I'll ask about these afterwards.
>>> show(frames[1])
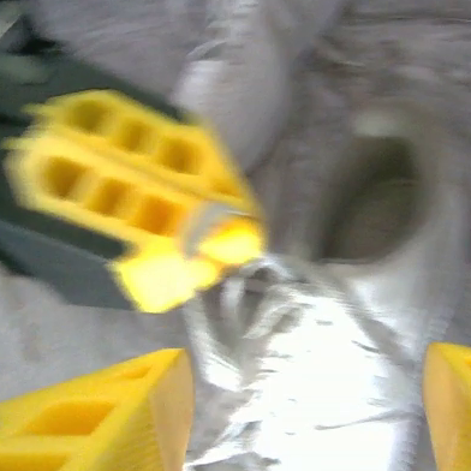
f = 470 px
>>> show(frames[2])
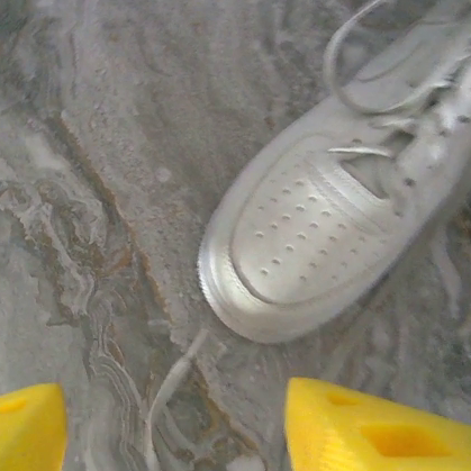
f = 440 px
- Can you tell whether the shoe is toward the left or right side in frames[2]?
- Right.
